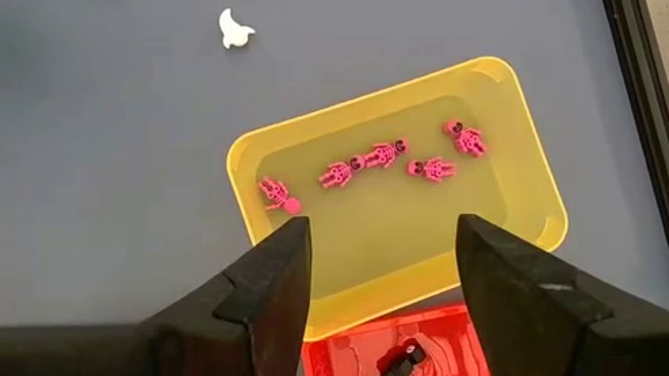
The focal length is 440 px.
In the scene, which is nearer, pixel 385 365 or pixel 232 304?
pixel 232 304

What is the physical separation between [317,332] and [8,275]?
222mm

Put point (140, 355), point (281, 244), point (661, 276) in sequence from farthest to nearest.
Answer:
point (661, 276)
point (281, 244)
point (140, 355)

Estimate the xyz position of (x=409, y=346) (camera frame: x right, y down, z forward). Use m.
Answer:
(0.054, 0.114, 0.319)

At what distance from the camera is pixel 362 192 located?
32.3cm

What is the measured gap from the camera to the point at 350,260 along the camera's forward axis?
12.65 inches

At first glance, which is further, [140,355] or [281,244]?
[281,244]

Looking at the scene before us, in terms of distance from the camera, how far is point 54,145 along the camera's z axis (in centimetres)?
31.4

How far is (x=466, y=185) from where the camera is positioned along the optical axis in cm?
32.7

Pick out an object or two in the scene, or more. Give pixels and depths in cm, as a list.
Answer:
- red tray (471, 360): 32.5 cm
- yellow tray (522, 158): 28.7 cm

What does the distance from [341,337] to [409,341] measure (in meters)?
0.049

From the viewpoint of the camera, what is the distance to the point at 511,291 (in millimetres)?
80

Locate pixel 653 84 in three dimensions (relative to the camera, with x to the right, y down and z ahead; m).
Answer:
(0.241, -0.078, 0.325)

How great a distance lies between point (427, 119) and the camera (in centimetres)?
32.6

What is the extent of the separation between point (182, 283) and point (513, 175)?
245mm

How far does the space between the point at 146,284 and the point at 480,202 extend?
0.247m

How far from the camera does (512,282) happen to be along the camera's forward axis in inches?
3.11

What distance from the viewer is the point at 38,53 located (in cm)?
31.5
